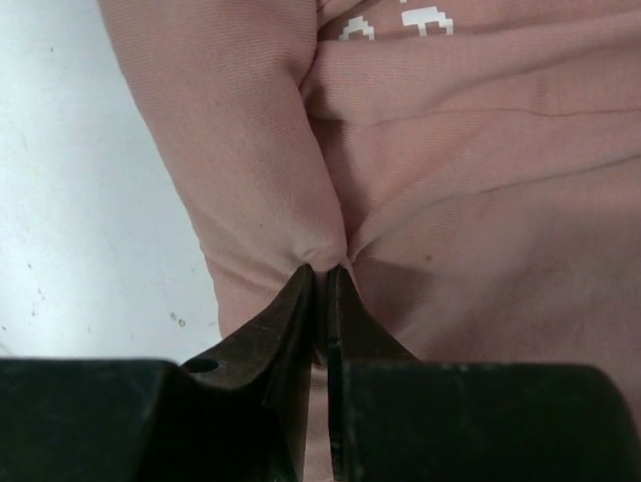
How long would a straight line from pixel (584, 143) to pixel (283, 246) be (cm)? approximately 8.4 cm
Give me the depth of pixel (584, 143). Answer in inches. approximately 4.2 in
